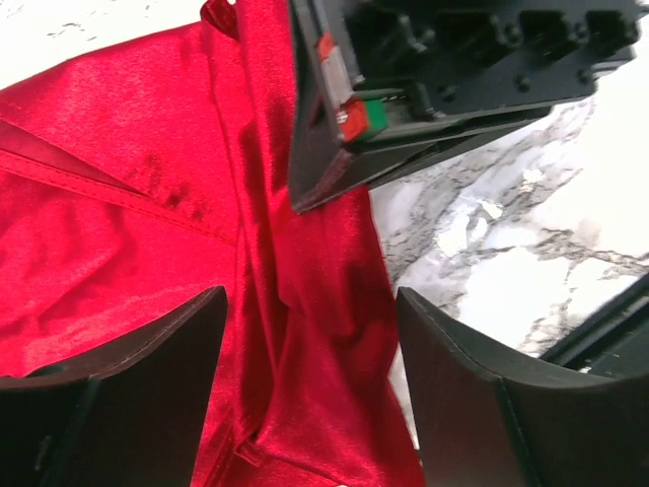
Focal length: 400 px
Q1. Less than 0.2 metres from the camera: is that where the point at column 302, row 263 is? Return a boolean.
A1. true

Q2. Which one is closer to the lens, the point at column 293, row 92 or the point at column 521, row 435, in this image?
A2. point at column 521, row 435

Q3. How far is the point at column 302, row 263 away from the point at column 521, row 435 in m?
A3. 0.105

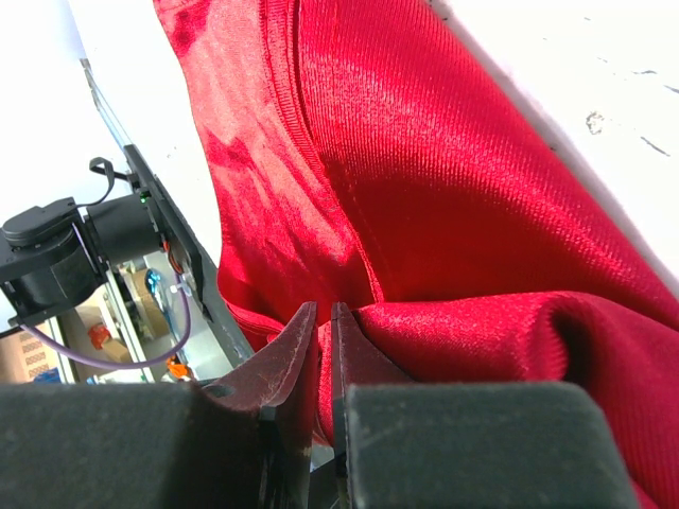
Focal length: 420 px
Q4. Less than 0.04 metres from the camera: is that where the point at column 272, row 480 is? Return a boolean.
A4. false

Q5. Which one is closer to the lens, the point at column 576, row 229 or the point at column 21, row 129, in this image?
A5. point at column 576, row 229

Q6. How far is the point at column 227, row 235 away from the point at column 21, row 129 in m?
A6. 0.527

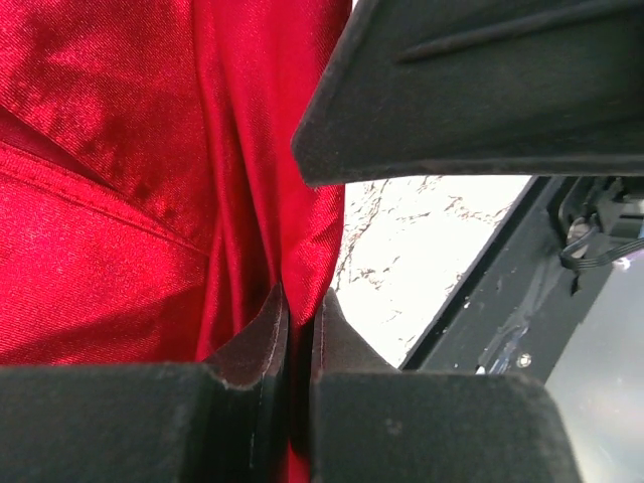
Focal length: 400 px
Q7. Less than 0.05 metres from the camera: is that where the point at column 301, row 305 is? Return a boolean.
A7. false

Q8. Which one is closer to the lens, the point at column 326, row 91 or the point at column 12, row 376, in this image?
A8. point at column 12, row 376

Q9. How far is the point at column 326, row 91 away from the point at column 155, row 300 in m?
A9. 0.094

